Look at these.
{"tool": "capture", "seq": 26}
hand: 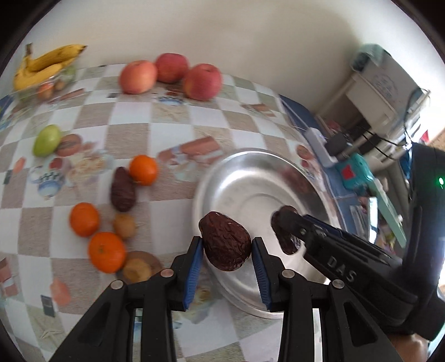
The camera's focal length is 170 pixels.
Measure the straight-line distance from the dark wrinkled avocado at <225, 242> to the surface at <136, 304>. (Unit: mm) 68 mm.
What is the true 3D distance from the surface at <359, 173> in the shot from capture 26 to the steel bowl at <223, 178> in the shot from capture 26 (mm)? 398 mm.
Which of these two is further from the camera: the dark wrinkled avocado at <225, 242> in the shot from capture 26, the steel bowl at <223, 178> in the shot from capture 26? The steel bowl.
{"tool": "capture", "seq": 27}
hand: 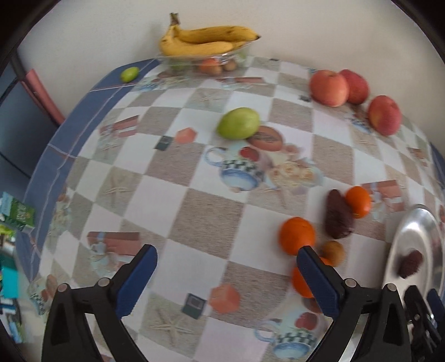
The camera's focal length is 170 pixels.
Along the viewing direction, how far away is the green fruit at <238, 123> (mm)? 186 mm.
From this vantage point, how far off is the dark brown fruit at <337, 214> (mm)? 144 mm.
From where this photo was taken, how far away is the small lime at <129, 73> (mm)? 306 mm.
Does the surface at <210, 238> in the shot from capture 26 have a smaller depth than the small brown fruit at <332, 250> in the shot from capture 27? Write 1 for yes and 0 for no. 1
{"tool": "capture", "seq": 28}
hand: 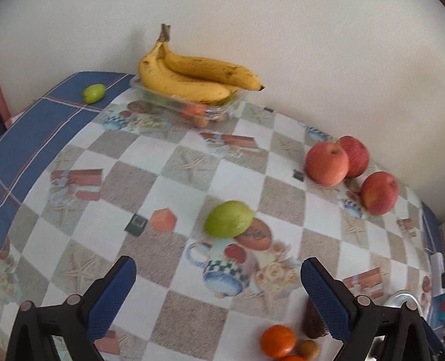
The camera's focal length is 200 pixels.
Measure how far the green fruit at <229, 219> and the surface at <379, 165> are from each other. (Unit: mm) 439 mm.
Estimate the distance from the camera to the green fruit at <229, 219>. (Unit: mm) 201 mm.
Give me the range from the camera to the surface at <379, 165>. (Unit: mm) 386 mm.
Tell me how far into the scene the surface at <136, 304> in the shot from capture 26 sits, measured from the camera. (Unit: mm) 60 mm.
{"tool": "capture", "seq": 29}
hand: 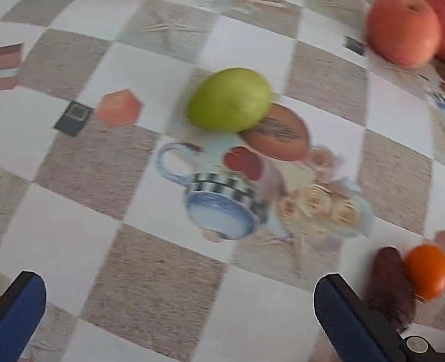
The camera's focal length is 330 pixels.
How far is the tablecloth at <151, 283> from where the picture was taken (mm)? 175 mm.
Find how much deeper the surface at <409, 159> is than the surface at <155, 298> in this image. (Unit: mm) 53 mm.
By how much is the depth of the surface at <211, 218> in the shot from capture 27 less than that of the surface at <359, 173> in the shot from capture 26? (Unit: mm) 184 mm.
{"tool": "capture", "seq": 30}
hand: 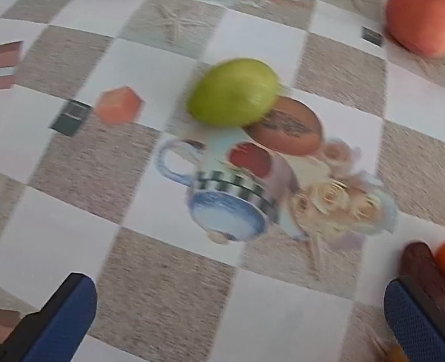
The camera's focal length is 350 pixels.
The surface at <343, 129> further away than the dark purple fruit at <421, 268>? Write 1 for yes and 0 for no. 1
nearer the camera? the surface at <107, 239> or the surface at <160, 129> The surface at <107, 239>.
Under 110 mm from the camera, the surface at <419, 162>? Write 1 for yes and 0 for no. 0
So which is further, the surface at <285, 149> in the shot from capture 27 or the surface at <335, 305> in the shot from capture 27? The surface at <285, 149> in the shot from capture 27.
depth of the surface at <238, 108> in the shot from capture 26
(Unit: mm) 344 mm.
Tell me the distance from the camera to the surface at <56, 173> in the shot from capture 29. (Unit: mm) 189 mm.
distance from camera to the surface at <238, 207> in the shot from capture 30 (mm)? 195 mm.
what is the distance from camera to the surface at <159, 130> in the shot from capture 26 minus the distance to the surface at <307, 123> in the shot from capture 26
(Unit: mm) -259 mm.
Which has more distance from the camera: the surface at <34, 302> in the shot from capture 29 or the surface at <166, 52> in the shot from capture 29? The surface at <166, 52> in the shot from capture 29.
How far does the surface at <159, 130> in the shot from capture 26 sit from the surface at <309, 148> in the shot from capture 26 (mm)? 336 mm.
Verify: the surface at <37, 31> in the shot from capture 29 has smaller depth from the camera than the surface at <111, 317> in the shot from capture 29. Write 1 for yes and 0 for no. 0
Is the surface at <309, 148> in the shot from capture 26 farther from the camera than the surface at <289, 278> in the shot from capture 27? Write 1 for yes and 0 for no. 1
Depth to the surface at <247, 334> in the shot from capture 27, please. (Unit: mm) 128 mm.
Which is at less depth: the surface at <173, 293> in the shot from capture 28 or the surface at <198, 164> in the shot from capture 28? The surface at <173, 293> in the shot from capture 28.
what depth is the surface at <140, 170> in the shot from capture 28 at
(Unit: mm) 252 mm.
